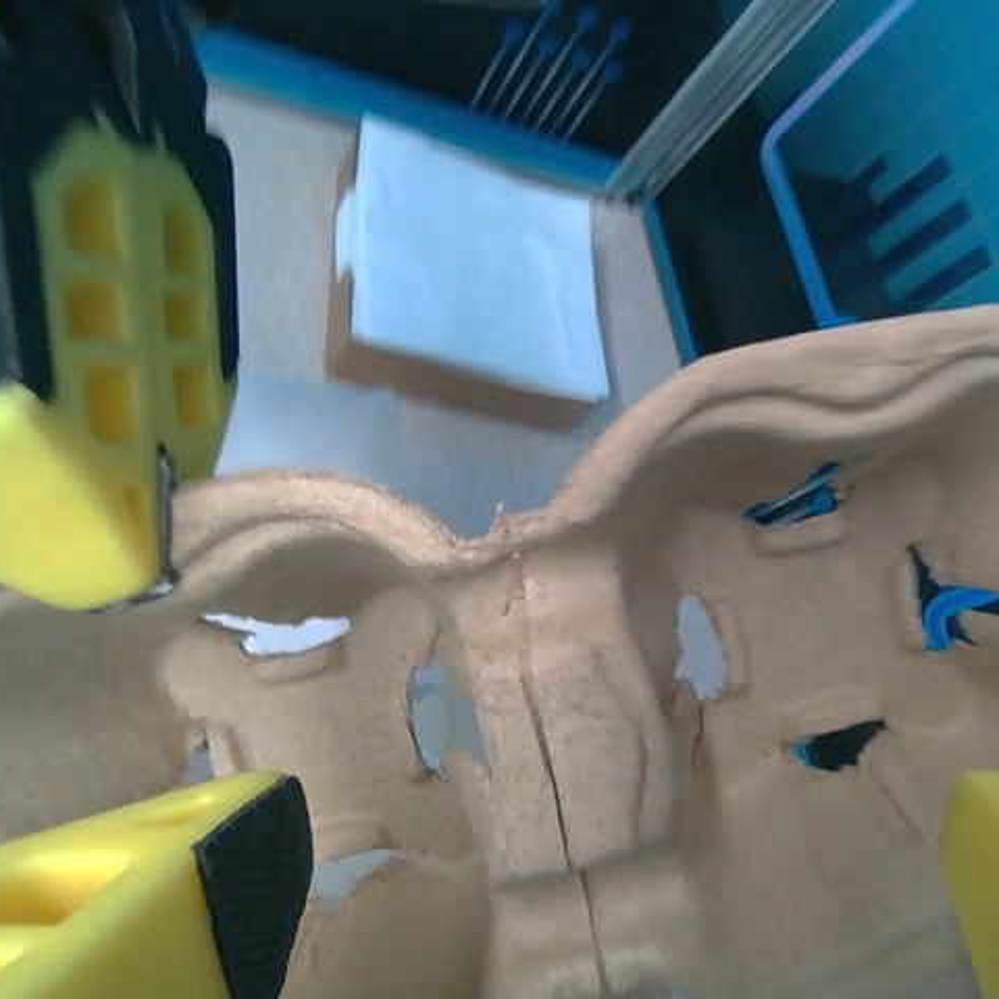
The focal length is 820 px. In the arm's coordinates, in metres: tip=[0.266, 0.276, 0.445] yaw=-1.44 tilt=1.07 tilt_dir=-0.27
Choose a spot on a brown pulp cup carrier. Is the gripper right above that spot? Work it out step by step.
Brown pulp cup carrier: at (644, 837)
Going straight down, the gripper lands at: (495, 834)
Gap right in the image ≈ 0.019 m
Gap up in the image ≈ 0.000 m
Image right, in the arm's axes = (cos(yaw), sin(yaw)) = (cos(-1.44), sin(-1.44)) = (0.130, -0.991)
Image up, in the arm's axes = (-sin(yaw), cos(yaw)) = (0.991, 0.130)
Move = gap right * image right + gap up * image up = 0.019 * (0.130, -0.991) + 0.000 * (0.991, 0.130) = (0.002, -0.019) m
Target = tip + move = (0.266, 0.276) + (0.002, -0.019) = (0.268, 0.257) m
Distance to move = sqrt(0.002^2 + (-0.019)^2) = 0.019 m
Lined up (within 0.02 m)? 0.019 < 0.02, so yes
